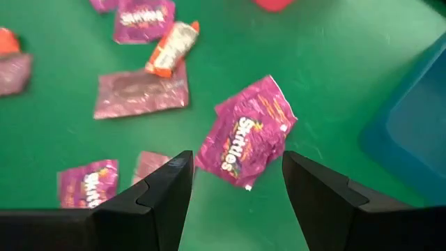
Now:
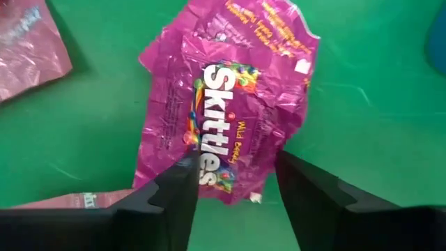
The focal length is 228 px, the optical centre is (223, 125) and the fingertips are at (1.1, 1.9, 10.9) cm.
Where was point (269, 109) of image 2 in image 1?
[263, 142]
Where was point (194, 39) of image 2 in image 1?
[240, 105]
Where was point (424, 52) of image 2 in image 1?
[357, 140]
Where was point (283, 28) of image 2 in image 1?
[280, 110]
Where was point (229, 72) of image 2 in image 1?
[250, 122]
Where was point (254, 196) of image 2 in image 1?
[247, 187]
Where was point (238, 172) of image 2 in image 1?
[243, 168]
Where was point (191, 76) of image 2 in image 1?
[234, 120]
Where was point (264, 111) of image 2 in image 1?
[261, 142]
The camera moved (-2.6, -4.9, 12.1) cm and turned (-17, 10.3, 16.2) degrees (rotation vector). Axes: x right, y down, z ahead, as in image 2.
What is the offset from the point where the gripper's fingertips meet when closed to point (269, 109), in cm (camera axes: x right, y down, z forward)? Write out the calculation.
In image 1: (263, 142)
Lens distortion: small
With the camera's turn undone = (263, 142) rotated by (17, -10.3, -16.2) degrees = (216, 68)
Disparity in x = 216 - 269 = -53 px
Pixels from centre = 216 - 223 = -7 px
Depth = (focal length * move right - pixels from centre * move ahead) / disparity = (228 * (-2.6) - (-7) * 12.1) / (-53) = (-592.8 - (-84.7)) / (-53) = -508.1 / (-53) = 9.6 cm
Right of the camera = (x - centre x) * depth / focal length = (269 - 223) * 9.6 / 228 = 1.9 cm
Down from the camera = (y - centre y) * depth / focal length = (109 - 125) * 9.6 / 228 = -0.7 cm
Offset = (right, down, depth) - fingertips = (1.9, -0.7, 9.6) - (1.1, 1.9, 10.9) = (0.8, -2.6, -1.3) cm
Is that point where the fingertips would close? no
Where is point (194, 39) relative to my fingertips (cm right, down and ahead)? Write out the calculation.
In image 1: (240, 105)
Lens distortion: small, but there's too little parallax to triangulate reliably
Estimated depth: about 10.1 cm
Right of the camera = (x - centre x) * depth / focal length = (194 - 223) * 10.1 / 228 = -1.3 cm
Down from the camera = (y - centre y) * depth / focal length = (39 - 125) * 10.1 / 228 = -3.8 cm
Offset = (right, down, depth) - fingertips = (-1.3, -3.8, 10.1) - (1.1, 1.9, 10.9) = (-2.4, -5.7, -0.8) cm
Is that point where the fingertips would close? no
